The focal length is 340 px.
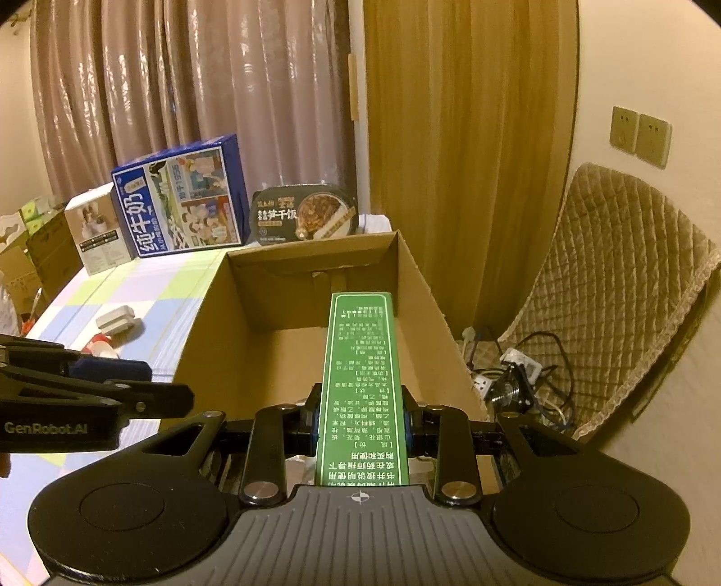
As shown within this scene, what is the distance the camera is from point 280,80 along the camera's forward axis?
1.18 meters

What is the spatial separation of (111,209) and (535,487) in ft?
2.71

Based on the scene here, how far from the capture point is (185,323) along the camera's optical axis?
0.48 metres

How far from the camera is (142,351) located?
1.435ft

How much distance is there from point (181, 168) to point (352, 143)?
999 millimetres

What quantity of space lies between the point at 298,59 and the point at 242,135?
1.436 ft

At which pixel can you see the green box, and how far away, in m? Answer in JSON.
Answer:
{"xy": [360, 387], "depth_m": 0.110}

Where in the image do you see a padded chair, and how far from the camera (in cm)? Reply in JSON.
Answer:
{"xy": [621, 280], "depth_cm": 47.6}

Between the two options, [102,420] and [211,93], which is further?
[211,93]

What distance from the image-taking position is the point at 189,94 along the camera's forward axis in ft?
3.80

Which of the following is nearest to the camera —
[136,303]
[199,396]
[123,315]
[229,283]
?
[199,396]

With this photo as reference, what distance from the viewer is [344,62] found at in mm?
1139

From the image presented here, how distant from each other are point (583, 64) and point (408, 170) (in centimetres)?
52.9

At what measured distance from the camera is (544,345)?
734mm

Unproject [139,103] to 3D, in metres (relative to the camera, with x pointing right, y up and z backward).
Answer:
(-1.054, 0.996, -1.128)

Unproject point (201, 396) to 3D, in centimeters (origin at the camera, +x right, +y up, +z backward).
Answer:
(-13.8, -7.4, -26.5)

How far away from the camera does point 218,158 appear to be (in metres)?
0.55

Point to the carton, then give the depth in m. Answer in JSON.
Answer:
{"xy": [311, 257], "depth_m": 0.393}

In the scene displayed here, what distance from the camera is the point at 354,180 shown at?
58.31 inches

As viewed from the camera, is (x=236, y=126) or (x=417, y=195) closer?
(x=417, y=195)
